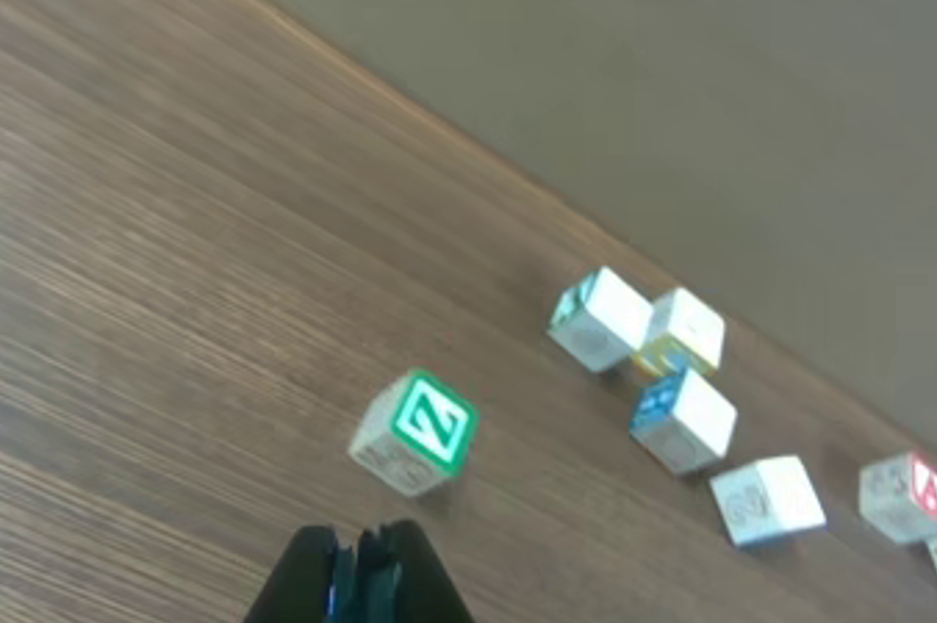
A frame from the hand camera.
What's the actual width across the pale cube at pixel (414, 433) (millimeters)? No need to be exact. Format: JSON
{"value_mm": 40}
In the real world, how wide is the cream cube at pixel (766, 499) (millimeters)? No need to be exact. Format: JSON
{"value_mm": 39}
Which object, the pale cube at pixel (414, 433) or the cream cube at pixel (766, 499), has more distance to the camera? Format: JSON
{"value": "cream cube"}
How far is the pale cube at pixel (414, 433) to the cream cube at pixel (766, 499) (millimeters)? No need to be exact. Format: JSON
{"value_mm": 178}
